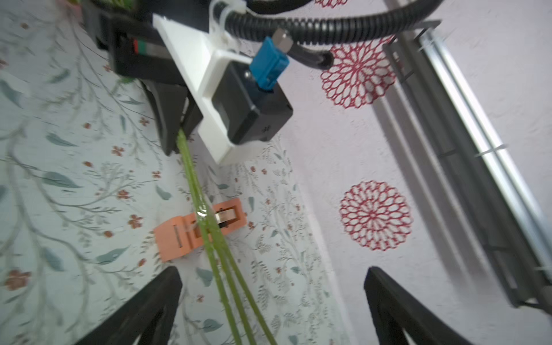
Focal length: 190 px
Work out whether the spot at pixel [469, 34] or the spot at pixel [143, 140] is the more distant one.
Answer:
Between the spot at pixel [143, 140] and the spot at pixel [469, 34], the one that lies farther from the camera is the spot at pixel [469, 34].
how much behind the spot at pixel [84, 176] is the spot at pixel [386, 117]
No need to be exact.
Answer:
Relative to the camera, the spot at pixel [386, 117] is deeper than the spot at pixel [84, 176] by 27 centimeters.
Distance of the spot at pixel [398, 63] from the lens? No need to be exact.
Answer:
The spot at pixel [398, 63] appears at a camera distance of 39 centimeters.
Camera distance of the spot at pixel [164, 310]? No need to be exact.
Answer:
Seen from the camera, the spot at pixel [164, 310] lies at a depth of 8 centimeters.
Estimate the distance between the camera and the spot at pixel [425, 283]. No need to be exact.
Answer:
Looking through the camera, the spot at pixel [425, 283] is about 45 centimeters away.
